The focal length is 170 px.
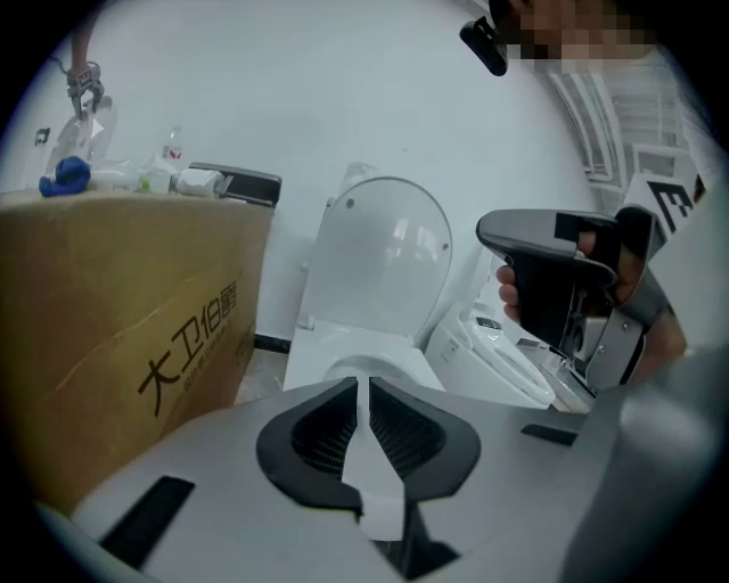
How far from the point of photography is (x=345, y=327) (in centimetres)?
41.7

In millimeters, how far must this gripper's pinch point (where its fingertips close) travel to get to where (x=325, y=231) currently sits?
304

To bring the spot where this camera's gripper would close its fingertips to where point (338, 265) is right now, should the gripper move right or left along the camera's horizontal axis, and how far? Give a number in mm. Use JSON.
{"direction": "left", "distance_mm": 63}

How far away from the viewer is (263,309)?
2.202 ft

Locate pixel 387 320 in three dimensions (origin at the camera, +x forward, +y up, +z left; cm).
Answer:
(44.7, -7.5, -6.2)

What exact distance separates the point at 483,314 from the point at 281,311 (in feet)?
3.221

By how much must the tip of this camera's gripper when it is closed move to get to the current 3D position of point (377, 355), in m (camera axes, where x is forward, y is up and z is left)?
(0.288, -0.100, -0.024)

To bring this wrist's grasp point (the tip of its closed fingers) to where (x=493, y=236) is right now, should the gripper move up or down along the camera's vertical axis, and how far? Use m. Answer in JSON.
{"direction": "up", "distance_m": 0.098}

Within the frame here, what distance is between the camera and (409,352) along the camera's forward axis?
1.453 ft

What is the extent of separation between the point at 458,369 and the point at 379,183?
2.528ft

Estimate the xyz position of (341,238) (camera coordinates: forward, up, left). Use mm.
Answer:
(353, 114, 49)

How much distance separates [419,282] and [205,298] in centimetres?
47.1

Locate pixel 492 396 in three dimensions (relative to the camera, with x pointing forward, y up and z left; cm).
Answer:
(50.8, -40.2, -49.3)

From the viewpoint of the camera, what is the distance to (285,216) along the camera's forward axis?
1.847 feet

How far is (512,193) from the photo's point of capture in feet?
2.321

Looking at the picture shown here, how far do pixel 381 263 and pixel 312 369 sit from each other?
0.270 metres

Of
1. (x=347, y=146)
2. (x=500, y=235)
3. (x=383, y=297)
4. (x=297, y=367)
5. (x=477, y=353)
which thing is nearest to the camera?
(x=500, y=235)

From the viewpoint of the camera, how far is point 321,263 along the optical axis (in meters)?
0.354

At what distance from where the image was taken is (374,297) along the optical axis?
0.416m

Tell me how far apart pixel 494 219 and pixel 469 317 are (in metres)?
0.734

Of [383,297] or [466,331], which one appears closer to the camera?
[383,297]

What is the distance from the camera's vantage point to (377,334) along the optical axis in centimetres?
44.4

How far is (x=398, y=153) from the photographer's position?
0.555 meters

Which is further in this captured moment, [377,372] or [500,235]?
[377,372]

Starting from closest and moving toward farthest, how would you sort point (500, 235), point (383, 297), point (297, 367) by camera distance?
point (500, 235), point (297, 367), point (383, 297)

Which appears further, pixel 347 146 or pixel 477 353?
pixel 477 353

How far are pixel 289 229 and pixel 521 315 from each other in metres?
0.670
